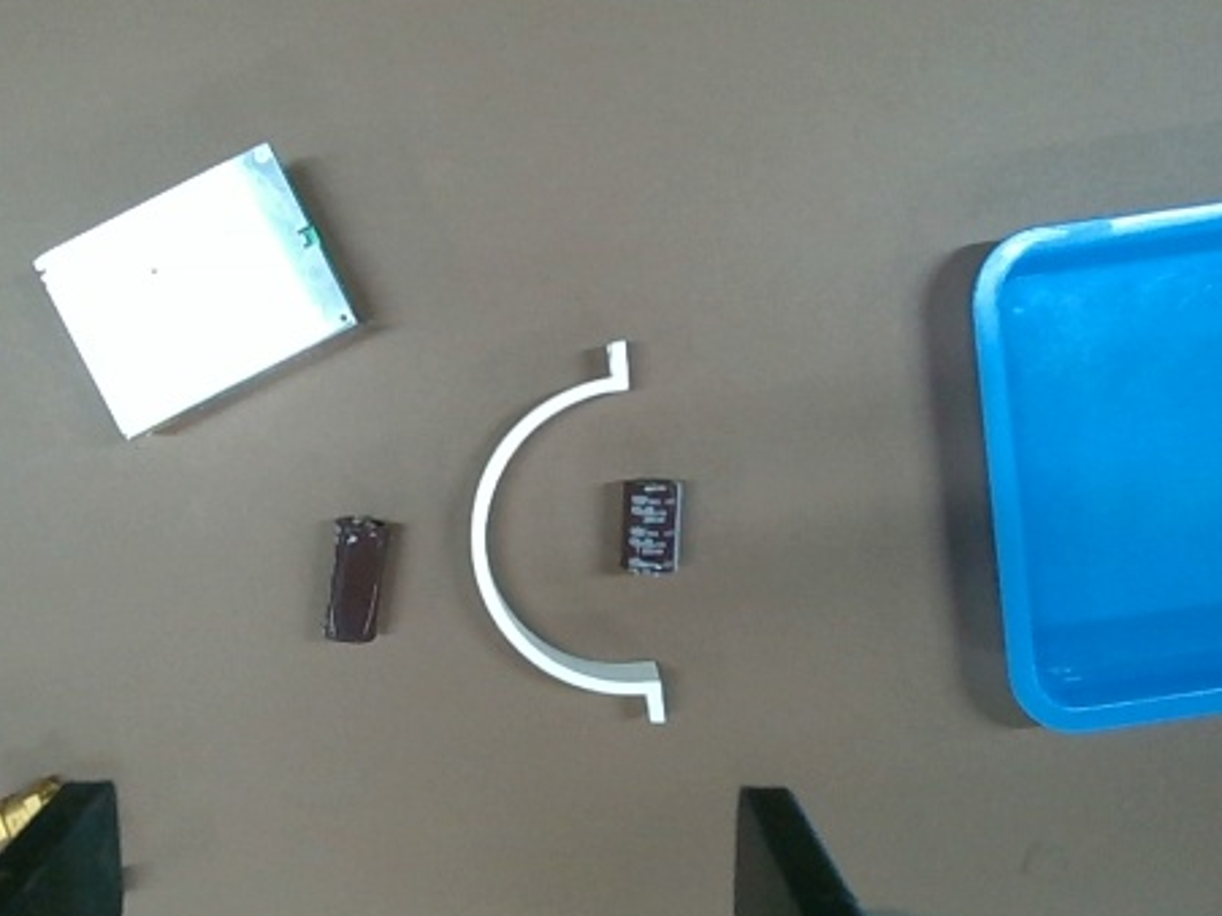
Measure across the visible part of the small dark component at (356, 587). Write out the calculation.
True size ≈ 6.3 cm
Edges: (350, 640), (364, 519)
Size in the image = √((364 - 350)² + (640 - 519)²) = 122 px
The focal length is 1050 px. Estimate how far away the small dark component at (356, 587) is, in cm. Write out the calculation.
Depth = focal length · true size / size in the image = 1050 · 6.3 / 122 = 54.2 cm
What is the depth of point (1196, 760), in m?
0.580
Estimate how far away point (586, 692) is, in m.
0.573
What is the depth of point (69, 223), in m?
0.549
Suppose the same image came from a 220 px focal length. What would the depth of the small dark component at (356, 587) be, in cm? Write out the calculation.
Depth = focal length · true size / size in the image = 220 · 6.3 / 122 = 11.4 cm
